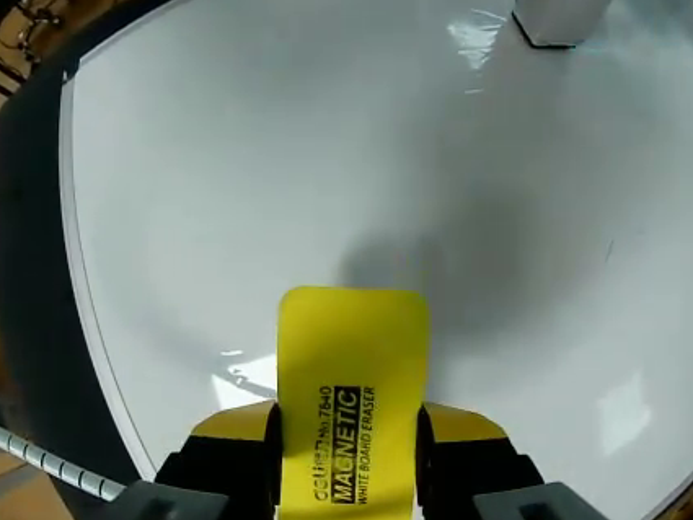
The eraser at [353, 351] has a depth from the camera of 99 mm.
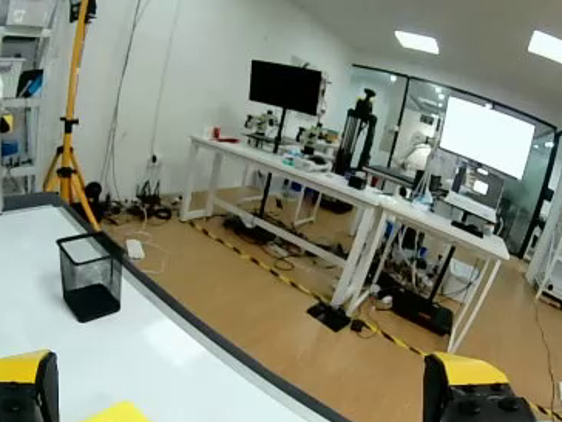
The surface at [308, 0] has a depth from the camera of 3658 mm.
